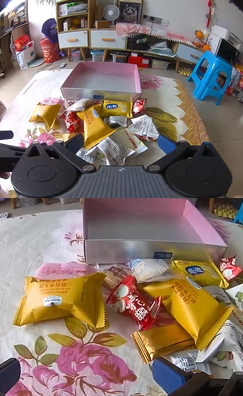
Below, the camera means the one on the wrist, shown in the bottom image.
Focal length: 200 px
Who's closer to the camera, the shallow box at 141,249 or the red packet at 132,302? The red packet.
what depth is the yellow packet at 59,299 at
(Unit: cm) ~22.5 cm.
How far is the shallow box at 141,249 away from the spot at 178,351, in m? ~0.164 m.
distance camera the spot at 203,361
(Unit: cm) ~21.7 cm.
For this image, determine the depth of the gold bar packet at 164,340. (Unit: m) ~0.227 m.
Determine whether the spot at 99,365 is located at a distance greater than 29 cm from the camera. No.
